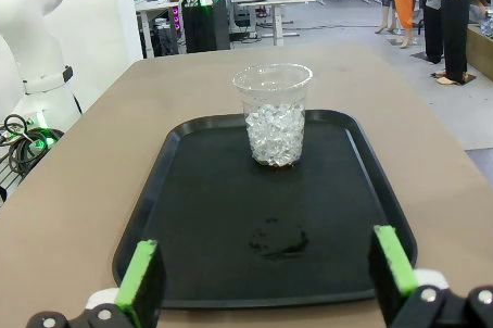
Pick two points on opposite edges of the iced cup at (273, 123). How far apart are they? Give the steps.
Physical span ≈ 11.6 cm
Opposite edges: (273, 64), (273, 166)
Apparent span = 166 − 64 = 102 px
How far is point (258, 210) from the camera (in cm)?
37.7
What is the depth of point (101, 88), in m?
2.010
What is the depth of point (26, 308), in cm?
28.0
